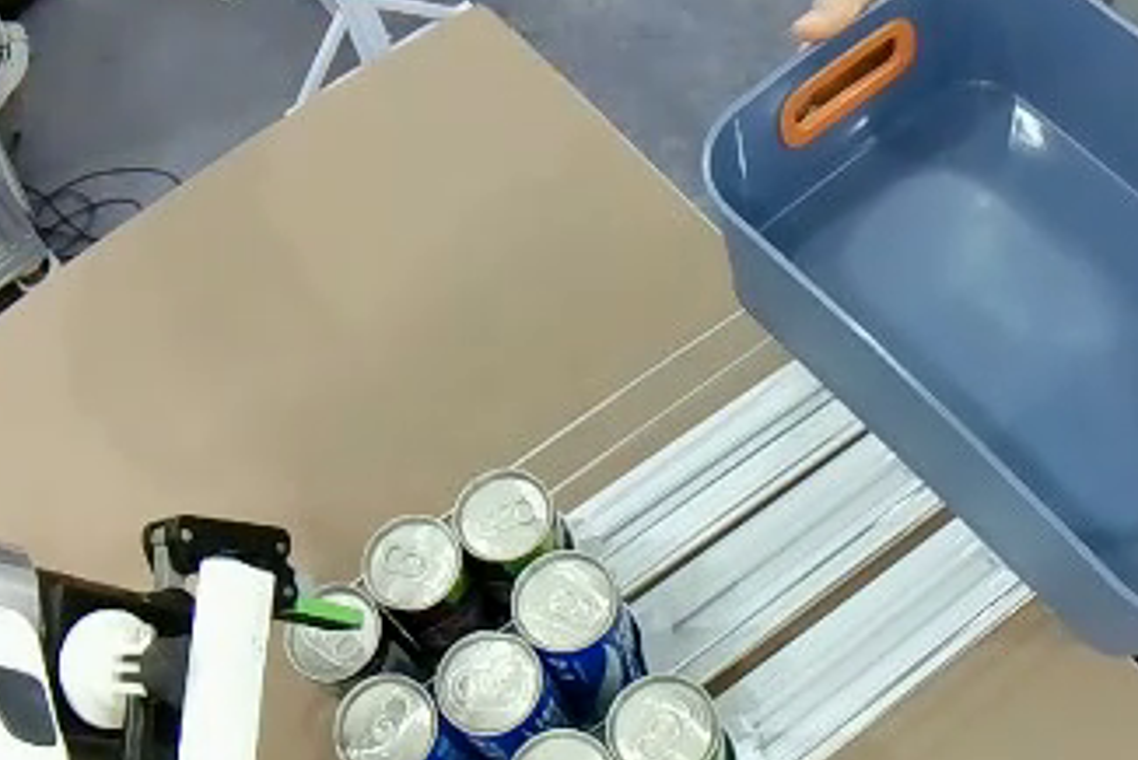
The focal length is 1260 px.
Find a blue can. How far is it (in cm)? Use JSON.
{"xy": [569, 607], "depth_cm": 59.4}
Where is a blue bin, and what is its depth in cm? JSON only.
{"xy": [1097, 302], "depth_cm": 57.4}
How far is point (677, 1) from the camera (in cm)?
214.2
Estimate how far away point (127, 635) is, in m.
0.380
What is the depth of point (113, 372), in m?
0.842
